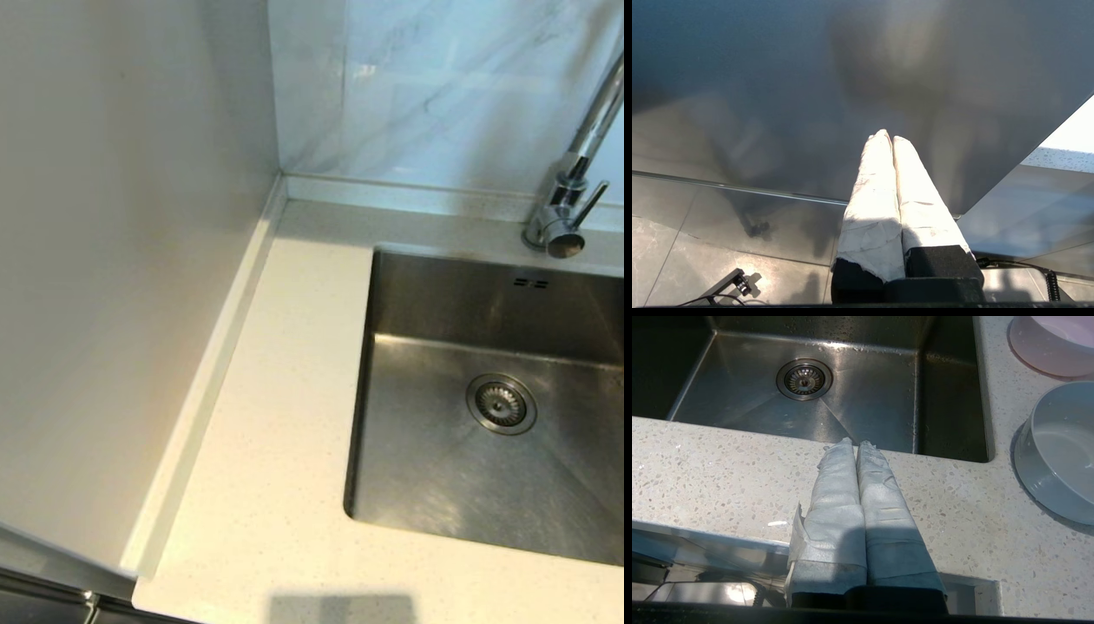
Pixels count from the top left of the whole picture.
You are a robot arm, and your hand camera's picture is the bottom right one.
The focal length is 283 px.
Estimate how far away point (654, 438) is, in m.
0.257
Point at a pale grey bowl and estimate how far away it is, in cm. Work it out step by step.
Pixel: (1066, 448)
Endpoints: (1059, 387), (1059, 515)
Apparent size = 515 - 387 = 128 px
Physical size ≈ 10.2 cm
Distance from the camera = focal length · physical size / apparent size = 283 · 10.2 / 128 = 22.6 cm
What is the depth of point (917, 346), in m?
0.594
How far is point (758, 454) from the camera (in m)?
0.250
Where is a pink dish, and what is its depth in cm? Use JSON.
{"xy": [1057, 341], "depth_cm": 26.1}
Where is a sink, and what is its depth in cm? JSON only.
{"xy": [860, 409], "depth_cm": 53.2}
